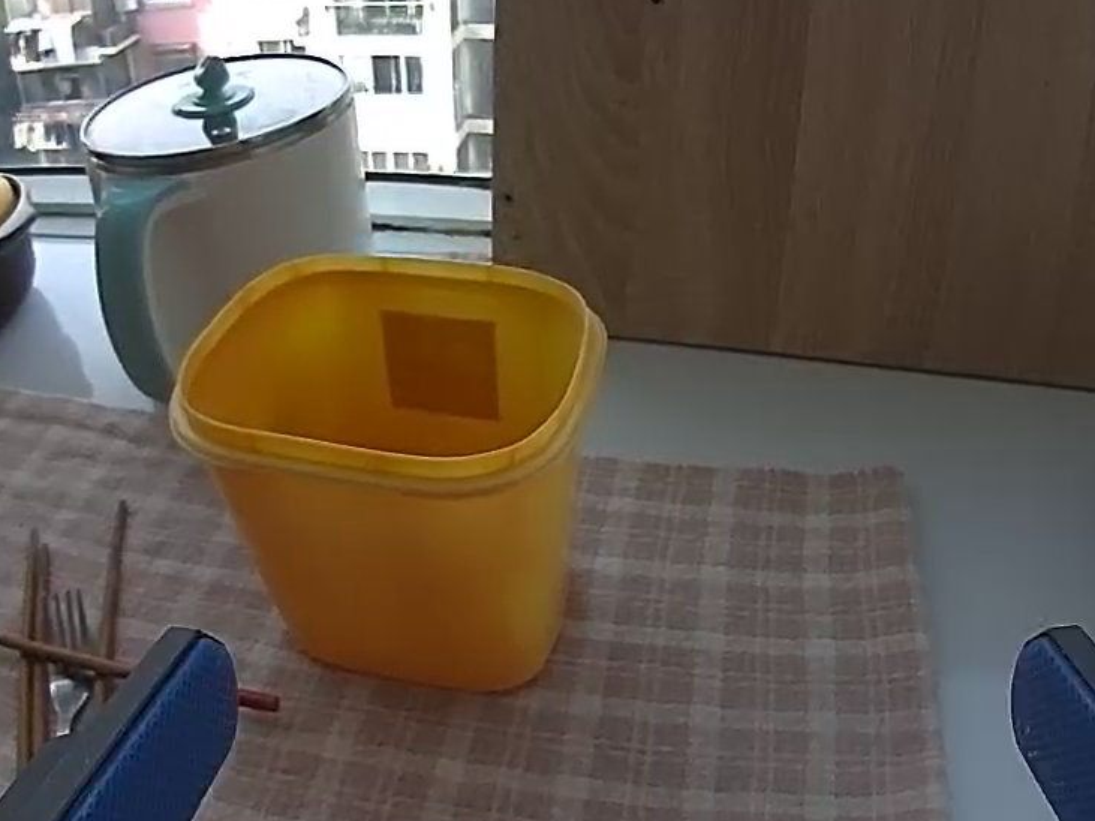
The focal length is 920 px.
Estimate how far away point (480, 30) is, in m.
0.614
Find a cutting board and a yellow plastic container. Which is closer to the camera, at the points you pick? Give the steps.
Cutting board: pixel (914, 9), depth ≈ 45.3 cm
Yellow plastic container: pixel (382, 415), depth ≈ 39.7 cm
Depths: 39.7 < 45.3
Closer: yellow plastic container
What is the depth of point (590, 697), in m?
0.362
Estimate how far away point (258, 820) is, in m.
0.304
